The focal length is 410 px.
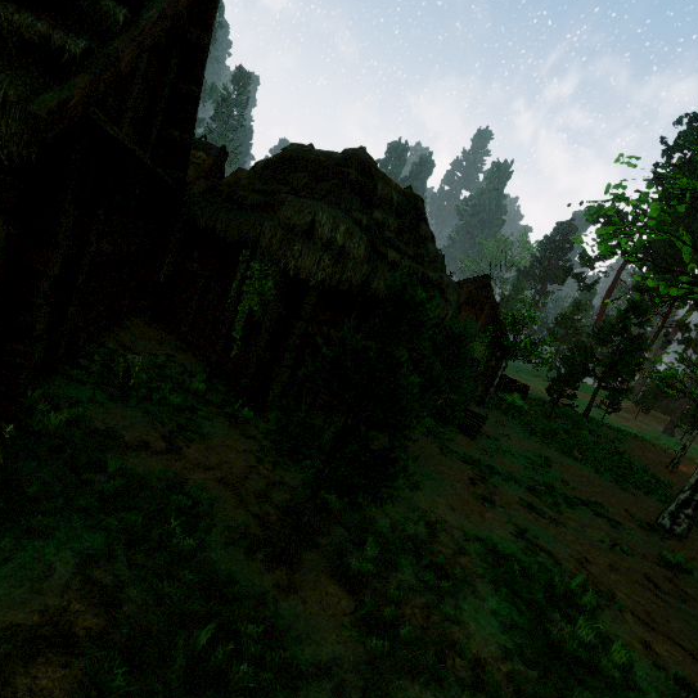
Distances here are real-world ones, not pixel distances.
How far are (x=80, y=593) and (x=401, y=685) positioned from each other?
3097 millimetres

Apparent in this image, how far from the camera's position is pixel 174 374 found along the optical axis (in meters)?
9.24

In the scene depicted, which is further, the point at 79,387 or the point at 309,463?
the point at 309,463

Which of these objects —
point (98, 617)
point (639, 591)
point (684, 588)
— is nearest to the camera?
point (98, 617)

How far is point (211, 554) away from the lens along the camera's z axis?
448 cm

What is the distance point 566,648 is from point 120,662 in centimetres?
530

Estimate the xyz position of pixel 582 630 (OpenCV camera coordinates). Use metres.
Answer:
(3.11, 3.75, 5.41)

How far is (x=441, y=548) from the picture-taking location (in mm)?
6718

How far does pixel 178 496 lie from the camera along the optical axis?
5102 mm

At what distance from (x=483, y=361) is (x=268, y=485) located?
13086 millimetres

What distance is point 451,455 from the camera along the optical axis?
12254 mm

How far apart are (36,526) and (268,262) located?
698 cm

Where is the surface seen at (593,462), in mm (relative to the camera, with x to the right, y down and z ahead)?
(10622, 4957, 17981)

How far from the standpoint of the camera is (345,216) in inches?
354

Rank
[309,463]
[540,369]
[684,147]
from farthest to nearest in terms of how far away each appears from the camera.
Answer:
[540,369], [684,147], [309,463]

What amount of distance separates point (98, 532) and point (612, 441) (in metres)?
26.9

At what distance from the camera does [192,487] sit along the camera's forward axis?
5417 millimetres

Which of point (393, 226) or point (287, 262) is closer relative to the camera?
point (287, 262)

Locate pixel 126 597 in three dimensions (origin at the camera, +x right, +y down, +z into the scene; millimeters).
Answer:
(-2007, 2236, 3592)

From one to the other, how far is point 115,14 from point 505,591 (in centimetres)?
925

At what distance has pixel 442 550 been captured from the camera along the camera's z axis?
666cm

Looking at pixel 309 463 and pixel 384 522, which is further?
pixel 309 463

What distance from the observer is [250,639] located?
11.5 feet
